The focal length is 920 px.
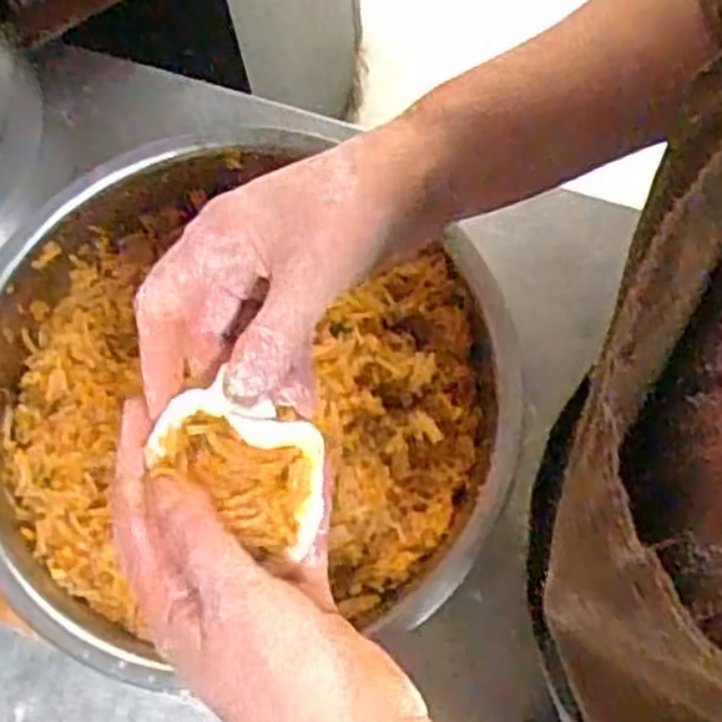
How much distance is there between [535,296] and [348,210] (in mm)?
304

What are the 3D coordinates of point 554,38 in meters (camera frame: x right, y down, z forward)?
(0.072, -0.120, 0.339)

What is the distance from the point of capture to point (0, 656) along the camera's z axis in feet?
1.773

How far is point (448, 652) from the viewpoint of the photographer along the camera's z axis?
22.05 inches

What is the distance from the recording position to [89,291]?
53.6 cm

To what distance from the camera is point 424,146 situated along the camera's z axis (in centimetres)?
32.1

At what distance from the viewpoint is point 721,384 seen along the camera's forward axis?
0.626ft

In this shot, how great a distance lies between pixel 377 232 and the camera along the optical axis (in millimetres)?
317

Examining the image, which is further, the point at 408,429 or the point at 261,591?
the point at 408,429

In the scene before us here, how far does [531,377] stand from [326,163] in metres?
0.310

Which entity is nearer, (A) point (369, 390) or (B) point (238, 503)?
(B) point (238, 503)

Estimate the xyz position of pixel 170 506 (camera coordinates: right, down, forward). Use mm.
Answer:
(-62, 47, 298)

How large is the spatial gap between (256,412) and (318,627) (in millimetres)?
78

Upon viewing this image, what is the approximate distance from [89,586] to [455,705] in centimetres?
23.1

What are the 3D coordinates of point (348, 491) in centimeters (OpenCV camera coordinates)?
(-0.6, 6.5, 46.1)

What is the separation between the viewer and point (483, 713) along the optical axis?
0.558 metres

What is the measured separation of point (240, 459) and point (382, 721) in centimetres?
10.3

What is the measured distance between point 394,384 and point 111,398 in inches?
6.21

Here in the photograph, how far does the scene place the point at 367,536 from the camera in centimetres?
48.2

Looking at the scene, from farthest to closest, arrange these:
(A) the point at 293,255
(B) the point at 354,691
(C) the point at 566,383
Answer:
(C) the point at 566,383 > (A) the point at 293,255 > (B) the point at 354,691

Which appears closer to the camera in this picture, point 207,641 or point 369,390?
point 207,641

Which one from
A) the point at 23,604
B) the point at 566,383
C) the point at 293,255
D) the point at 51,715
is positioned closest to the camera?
the point at 293,255

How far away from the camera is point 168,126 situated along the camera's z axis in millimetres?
619
